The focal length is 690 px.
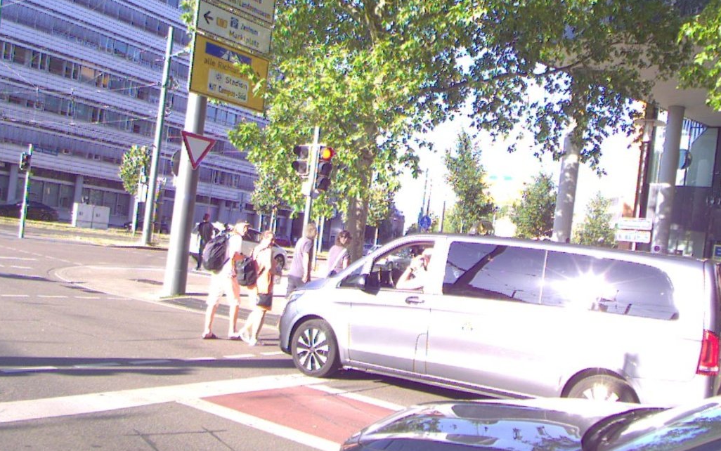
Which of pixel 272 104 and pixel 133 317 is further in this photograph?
pixel 272 104

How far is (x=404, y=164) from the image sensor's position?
16.8 meters

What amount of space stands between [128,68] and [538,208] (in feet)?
144

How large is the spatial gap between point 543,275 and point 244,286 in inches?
187

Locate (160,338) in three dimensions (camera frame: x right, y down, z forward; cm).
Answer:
(-276, 153, 976)

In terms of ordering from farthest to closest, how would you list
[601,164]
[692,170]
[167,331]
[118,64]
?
1. [118,64]
2. [692,170]
3. [601,164]
4. [167,331]

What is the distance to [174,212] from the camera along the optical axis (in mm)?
76243

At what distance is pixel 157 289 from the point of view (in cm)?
1613

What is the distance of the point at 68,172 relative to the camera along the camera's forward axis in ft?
213

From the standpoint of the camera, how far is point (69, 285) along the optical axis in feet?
51.4

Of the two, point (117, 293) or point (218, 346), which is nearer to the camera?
point (218, 346)

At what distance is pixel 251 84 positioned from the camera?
15846mm

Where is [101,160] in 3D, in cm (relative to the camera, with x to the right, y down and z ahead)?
(-2430, -584, 6741)

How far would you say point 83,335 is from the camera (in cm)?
937

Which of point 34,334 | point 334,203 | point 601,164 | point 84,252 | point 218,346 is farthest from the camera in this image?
point 84,252

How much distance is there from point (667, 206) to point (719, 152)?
20.0 feet

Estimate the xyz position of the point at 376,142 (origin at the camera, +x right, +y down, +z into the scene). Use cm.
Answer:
(39, -186, 1638)

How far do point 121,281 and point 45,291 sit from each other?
358 cm

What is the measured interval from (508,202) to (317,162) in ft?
123

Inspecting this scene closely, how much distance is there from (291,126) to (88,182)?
56.5 m

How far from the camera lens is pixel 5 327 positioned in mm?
9111

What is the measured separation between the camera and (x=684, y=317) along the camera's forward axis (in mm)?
5968

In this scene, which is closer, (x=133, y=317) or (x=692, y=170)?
(x=133, y=317)
